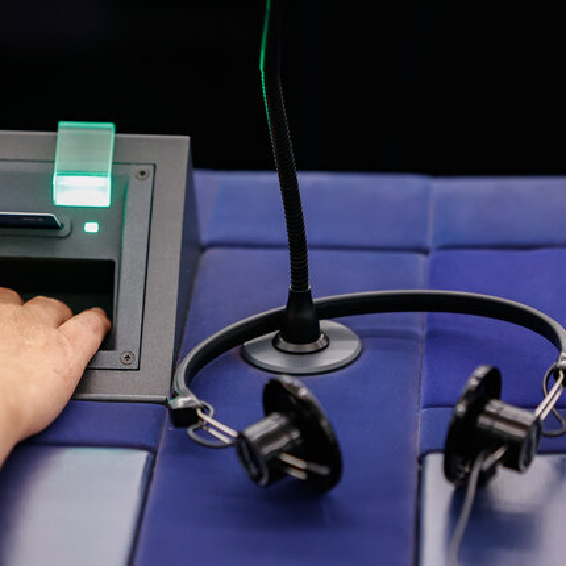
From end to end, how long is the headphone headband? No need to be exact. roughly 16 centimeters
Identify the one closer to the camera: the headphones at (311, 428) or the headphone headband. the headphones
